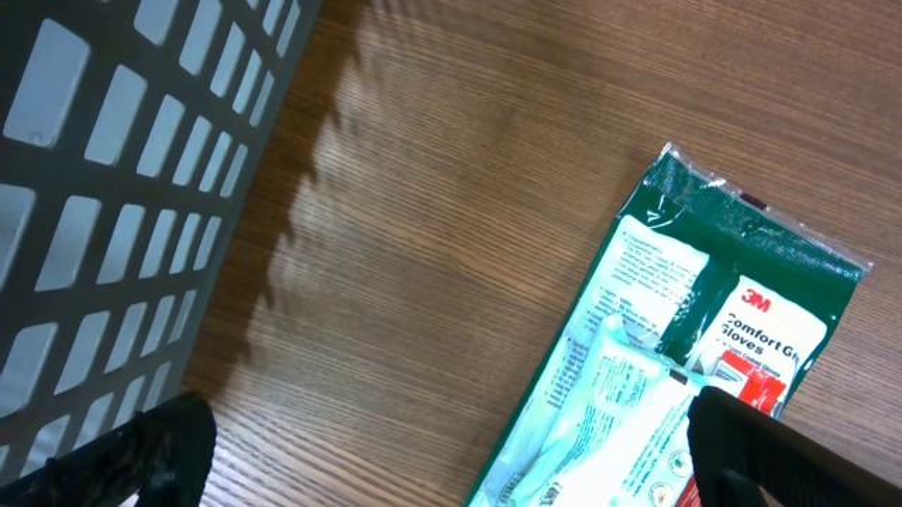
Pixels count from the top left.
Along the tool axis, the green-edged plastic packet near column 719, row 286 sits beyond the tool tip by 14.9 cm.
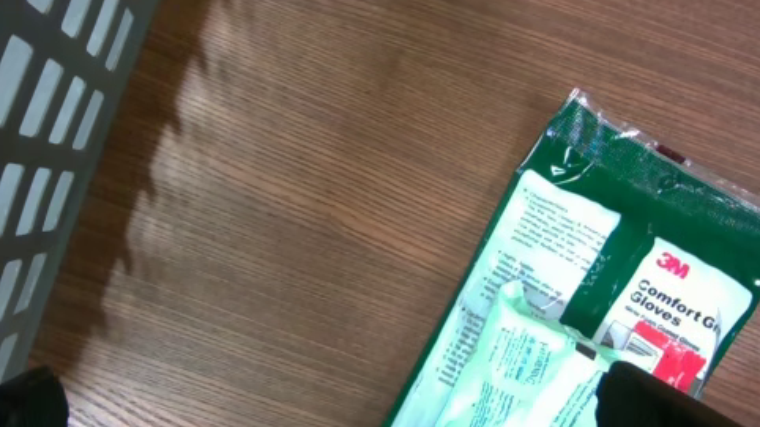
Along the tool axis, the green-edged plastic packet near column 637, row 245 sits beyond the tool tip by 15.0 cm.
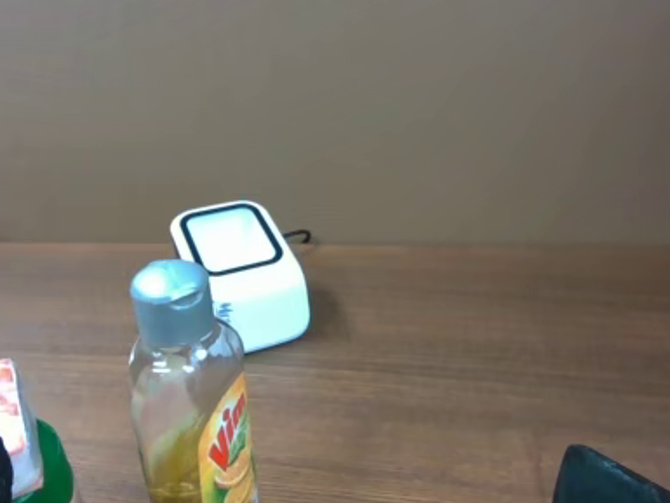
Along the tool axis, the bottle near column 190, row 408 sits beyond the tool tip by 11.1 cm.
